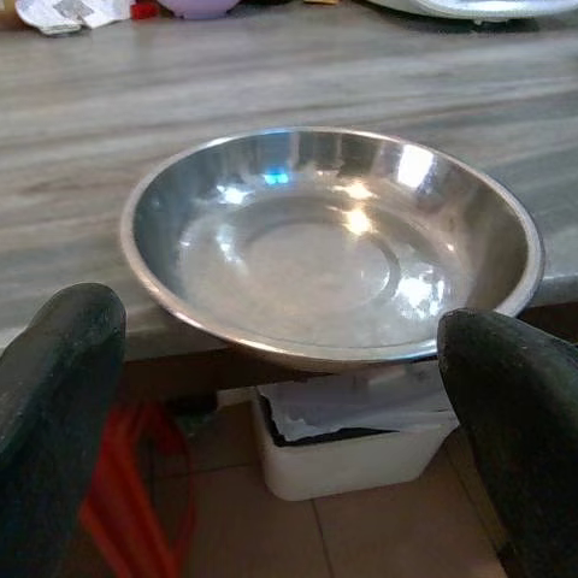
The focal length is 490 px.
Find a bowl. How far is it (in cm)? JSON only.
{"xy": [319, 247], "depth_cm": 22.0}
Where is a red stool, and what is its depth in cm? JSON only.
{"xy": [118, 517], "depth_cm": 52.4}
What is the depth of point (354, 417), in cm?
70.7
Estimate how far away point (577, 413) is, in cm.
6.3
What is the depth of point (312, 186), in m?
0.26
